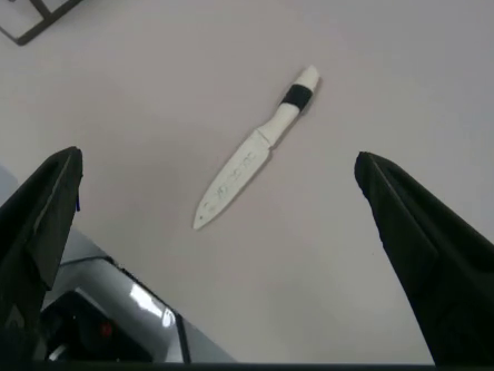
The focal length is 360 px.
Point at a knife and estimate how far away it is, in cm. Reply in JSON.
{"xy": [248, 158], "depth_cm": 33.4}
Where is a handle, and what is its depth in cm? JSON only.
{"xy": [300, 91], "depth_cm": 34.2}
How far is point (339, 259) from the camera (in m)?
0.294
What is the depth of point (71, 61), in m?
0.420
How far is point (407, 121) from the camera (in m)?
0.328
